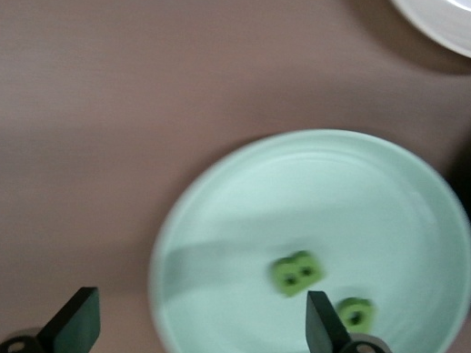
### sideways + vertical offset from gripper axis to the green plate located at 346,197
8.5 cm right, then 4.3 cm up.

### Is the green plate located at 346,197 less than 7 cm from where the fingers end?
No.

